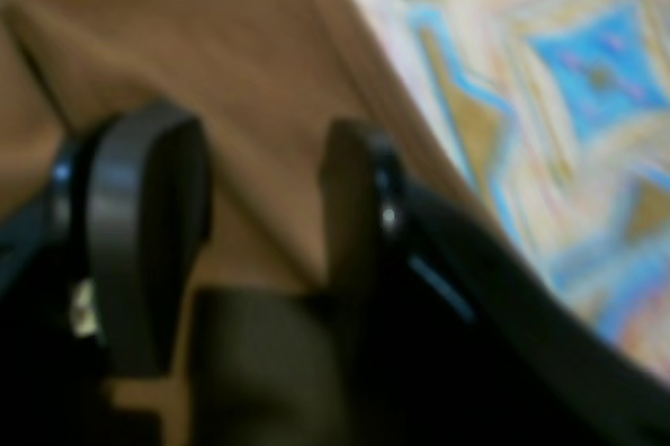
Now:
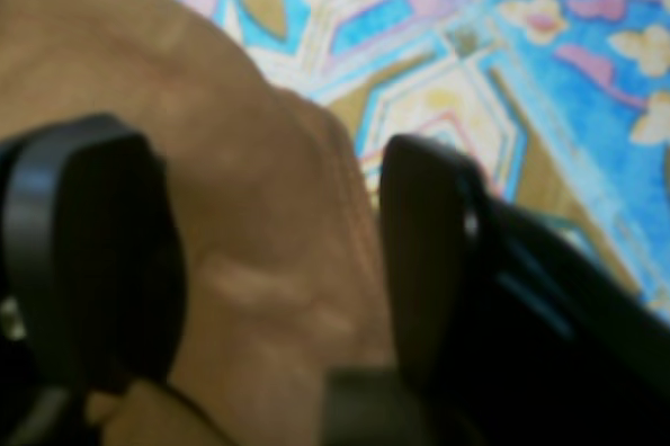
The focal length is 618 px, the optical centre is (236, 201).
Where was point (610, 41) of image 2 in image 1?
out of view
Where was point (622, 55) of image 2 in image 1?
out of view
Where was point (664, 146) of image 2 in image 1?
out of view
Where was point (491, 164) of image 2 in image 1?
out of view
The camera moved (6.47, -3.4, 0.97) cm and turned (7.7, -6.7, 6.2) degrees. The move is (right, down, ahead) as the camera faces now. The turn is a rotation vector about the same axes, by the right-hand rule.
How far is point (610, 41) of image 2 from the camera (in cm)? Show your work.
Same point in image 1: out of view, so can't triangulate
Depth by eye ≈ 13.9 cm
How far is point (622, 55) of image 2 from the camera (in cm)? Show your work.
Same point in image 1: out of view, so can't triangulate
Depth by eye ≈ 13.8 cm
